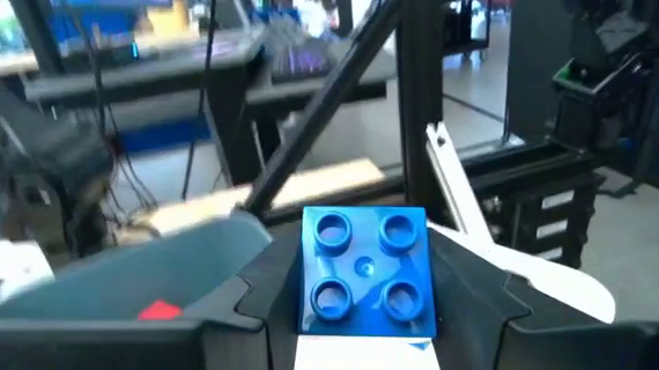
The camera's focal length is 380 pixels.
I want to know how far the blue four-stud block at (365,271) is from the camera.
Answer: The camera is 8.7 centimeters from the blue four-stud block at (365,271).
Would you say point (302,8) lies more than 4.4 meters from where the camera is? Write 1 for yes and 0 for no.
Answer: 0
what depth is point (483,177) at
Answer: Depth: 43.8 centimeters.
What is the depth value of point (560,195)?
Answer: It's about 44.4 centimeters away.
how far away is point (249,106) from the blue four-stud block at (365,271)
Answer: Straight line: 70.9 centimeters.
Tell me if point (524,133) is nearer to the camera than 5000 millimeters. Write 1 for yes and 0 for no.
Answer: 1
